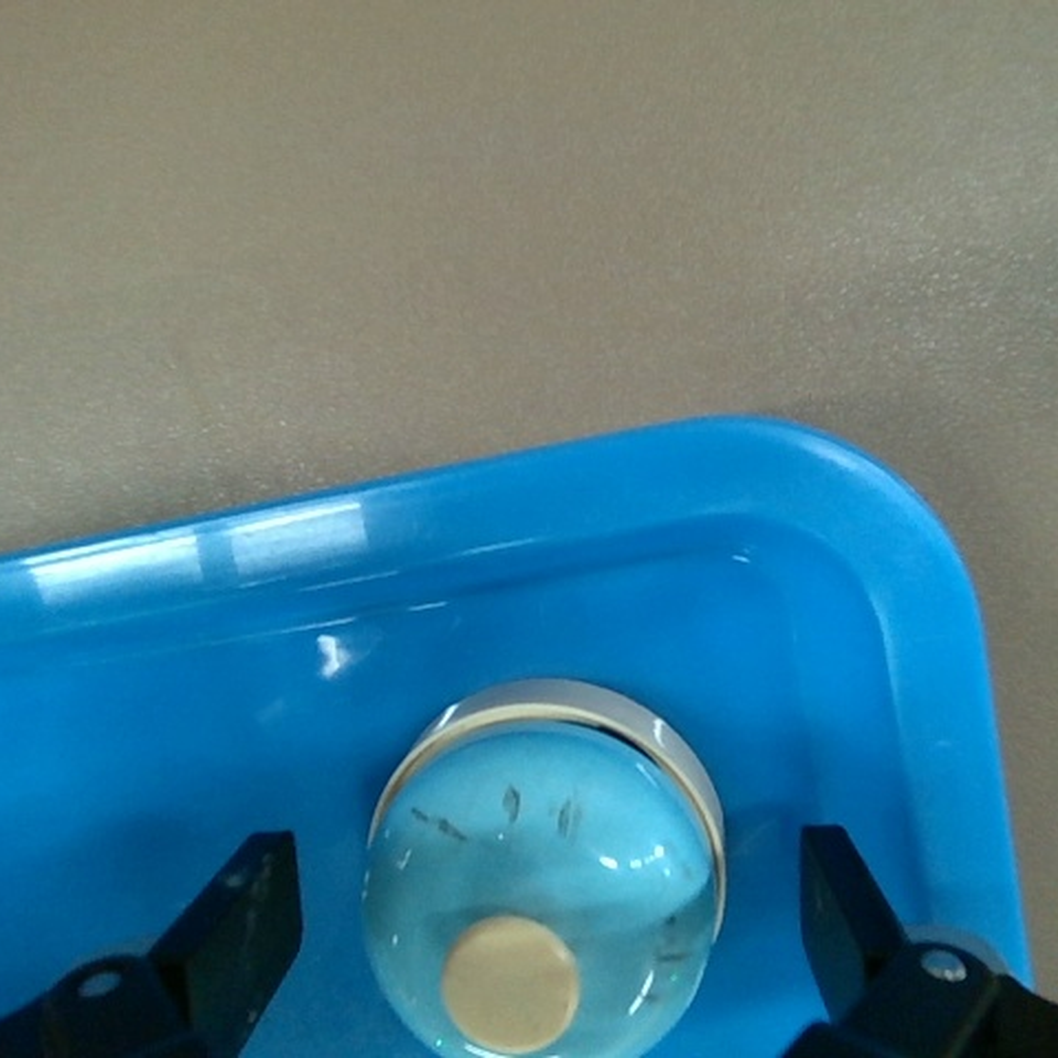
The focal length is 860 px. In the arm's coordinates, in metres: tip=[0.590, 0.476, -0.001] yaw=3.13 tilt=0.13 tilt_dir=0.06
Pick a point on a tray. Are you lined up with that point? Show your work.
Tray: at (554, 499)
Where the gripper would land: (548, 843)
Gap right in the image ≈ 0.008 m
Gap up in the image ≈ 0.069 m
Image right, in the arm's axes = (cos(yaw), sin(yaw)) = (cos(3.13), sin(3.13)) = (-1.000, 0.012)
Image up, in the arm's axes = (-sin(yaw), cos(yaw)) = (-0.012, -1.000)
Move = gap right · image right + gap up · image up = 0.008 · (-1.000, 0.012) + 0.069 · (-0.012, -1.000) = (-0.009, -0.069) m
Goal = tip + move = (0.590, 0.476) + (-0.009, -0.069) = (0.581, 0.407) m
Distance to move = √((-0.009)² + (-0.069)²) = 0.070 m
Lined up (within 0.02 m)? 0.070 ≥ 0.02, so no
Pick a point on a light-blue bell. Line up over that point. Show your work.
Light-blue bell: at (547, 869)
Where the gripper would land: (548, 843)
Gap right in the image ≈ 0.007 m
Gap up in the image ≈ 0.016 m (measured in the arm's xy plane; from this camera angle, the point appears below the landing spot)
Image right, in the arm's axes = (cos(yaw), sin(yaw)) = (cos(3.13), sin(3.13)) = (-1.000, 0.012)
Image up, in the arm's axes = (-sin(yaw), cos(yaw)) = (-0.012, -1.000)
Move = gap right · image right + gap up · image up = 0.007 · (-1.000, 0.012) + 0.016 · (-0.012, -1.000) = (-0.007, -0.016) m
Goal = tip + move = (0.590, 0.476) + (-0.007, -0.016) = (0.583, 0.460) m
Distance to move = √((-0.007)² + (-0.016)²) = 0.017 m
Lined up before the move (within 0.02 m)? 0.017 < 0.02, so yes
